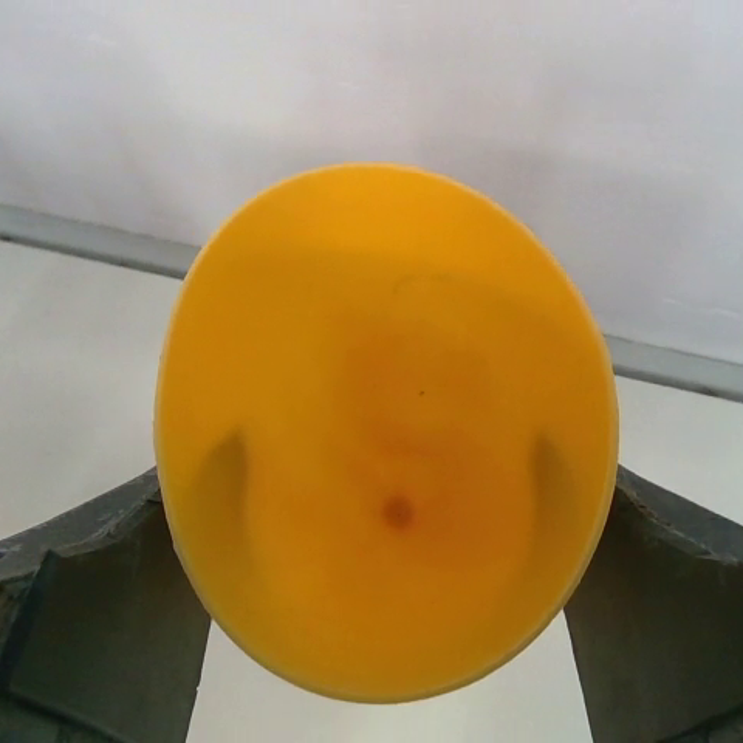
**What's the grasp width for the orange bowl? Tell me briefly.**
Around 0.074 metres across.

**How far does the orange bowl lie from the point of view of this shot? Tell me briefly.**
About 0.142 metres from the camera.

